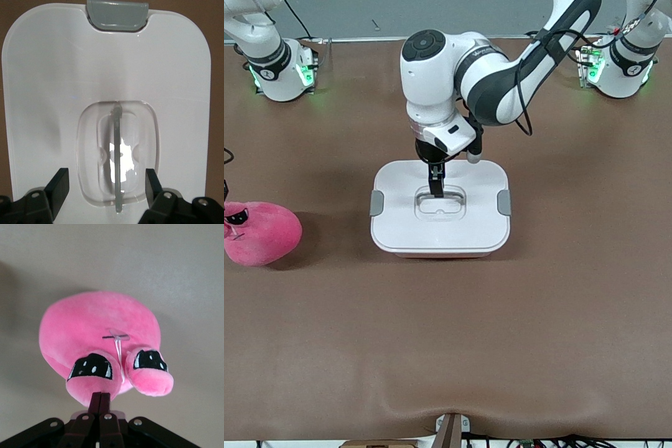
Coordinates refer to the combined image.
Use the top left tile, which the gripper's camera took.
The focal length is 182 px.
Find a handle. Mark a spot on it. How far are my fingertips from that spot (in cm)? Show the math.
Where the fingertips would meet: pixel (106, 182), depth: about 16.4 cm
Handle: pixel (117, 140), depth: about 20.6 cm
Ahead = object depth - fingertip depth = 20.6 - 16.4 = 4.2 cm
Right of the fingertips: about 0.9 cm
Down from the fingertips: about -3.2 cm
Straight-line distance = sqrt(ahead^2 + right^2 + down^2) = sqrt(4.2^2 + 0.9^2 + (-3.2)^2) = 5.4 cm
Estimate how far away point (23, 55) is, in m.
0.178
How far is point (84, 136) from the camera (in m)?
0.201
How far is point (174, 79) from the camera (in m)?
0.210
